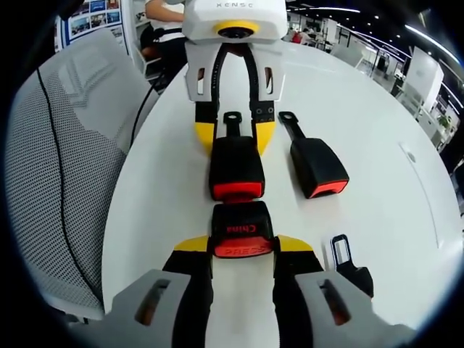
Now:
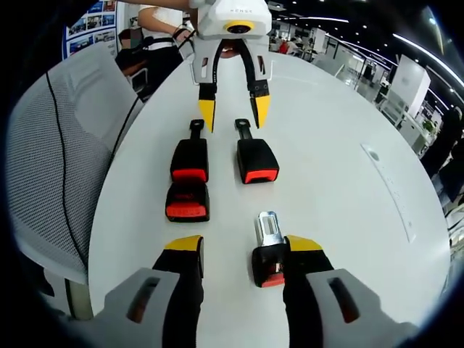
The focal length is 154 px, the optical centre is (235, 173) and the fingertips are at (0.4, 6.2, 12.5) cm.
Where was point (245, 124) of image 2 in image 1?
[291, 118]
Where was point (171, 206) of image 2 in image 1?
[223, 245]
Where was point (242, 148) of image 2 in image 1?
[302, 153]
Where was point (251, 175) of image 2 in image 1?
[319, 188]
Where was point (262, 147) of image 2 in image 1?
[324, 151]
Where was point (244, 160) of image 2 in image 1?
[309, 169]
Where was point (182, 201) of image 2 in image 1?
[239, 236]
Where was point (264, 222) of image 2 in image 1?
[336, 249]
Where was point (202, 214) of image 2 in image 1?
[267, 250]
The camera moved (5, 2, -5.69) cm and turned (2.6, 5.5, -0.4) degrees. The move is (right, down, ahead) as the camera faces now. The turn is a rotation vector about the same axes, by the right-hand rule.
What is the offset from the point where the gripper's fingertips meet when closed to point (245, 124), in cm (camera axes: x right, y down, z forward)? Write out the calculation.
Match in image 1: (291, 118)
Lens distortion: too large to triangulate
Depth ≈ 29.5 cm
Right of the camera ≈ 1.9 cm
Down from the camera ≈ -9.8 cm
From the fingertips = (right, down, depth) - fingertips = (1.9, -9.8, 29.5) - (0.4, 6.2, 12.5) = (1.5, -16.0, 17.0) cm
Would the fingertips close on that exact spot? no
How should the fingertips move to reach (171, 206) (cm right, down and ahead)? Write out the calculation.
Match in image 1: (223, 245)
Lens distortion: small
With the camera's turn undone = (223, 245) rotated by (-2.6, -5.5, 0.4) degrees = (207, 255)
Shift in y = 255 - 206 = 49 px
Pixels from centre = 255 - 173 = 82 px
Depth = (focal length · move down - pixels from centre · move ahead) / shift = (154 · 2 - 82 · (-5.69)) / 49 = (308 - (-466.58)) / 49 = 774.58 / 49 = 15.8 cm
Right of the camera ≈ -7.2 cm
Down from the camera ≈ 3.6 cm
From the fingertips = (right, down, depth) - fingertips = (-7.2, 3.6, 15.8) - (0.4, 6.2, 12.5) = (-7.6, -2.6, 3.3) cm
Would the fingertips close on that exact spot? no
